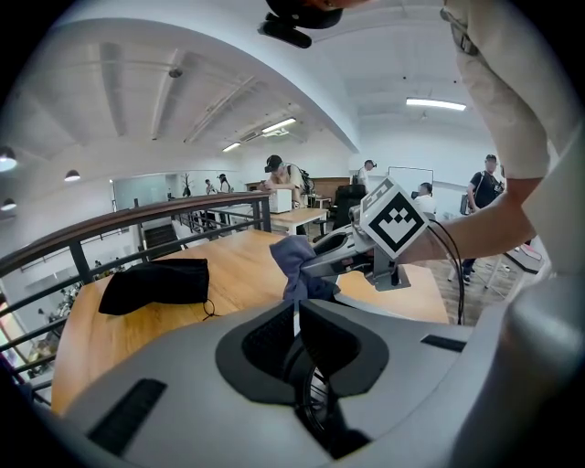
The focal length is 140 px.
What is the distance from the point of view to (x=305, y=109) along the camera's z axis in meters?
1.451

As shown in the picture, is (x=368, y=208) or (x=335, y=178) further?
(x=335, y=178)

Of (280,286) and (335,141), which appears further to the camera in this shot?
(335,141)

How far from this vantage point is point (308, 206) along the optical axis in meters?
2.148

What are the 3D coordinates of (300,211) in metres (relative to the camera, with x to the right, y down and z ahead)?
(0.090, -0.271, 1.712)

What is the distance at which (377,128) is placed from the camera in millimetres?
2861

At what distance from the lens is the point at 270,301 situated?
0.319 meters

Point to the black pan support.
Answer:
(315,402)

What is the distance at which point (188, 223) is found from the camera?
126.99 inches

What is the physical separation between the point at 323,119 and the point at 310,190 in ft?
3.726

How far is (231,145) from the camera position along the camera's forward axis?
4.494m

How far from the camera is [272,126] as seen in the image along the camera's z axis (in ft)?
10.752

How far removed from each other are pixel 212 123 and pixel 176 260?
17.056 ft

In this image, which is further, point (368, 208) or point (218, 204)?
point (218, 204)

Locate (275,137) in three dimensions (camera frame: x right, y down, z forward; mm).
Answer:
(-647, -3543, 4493)

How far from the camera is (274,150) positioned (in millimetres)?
4892

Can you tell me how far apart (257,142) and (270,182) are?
4879 mm

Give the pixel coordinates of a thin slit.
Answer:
[297,319]

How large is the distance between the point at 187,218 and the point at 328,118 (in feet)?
12.120
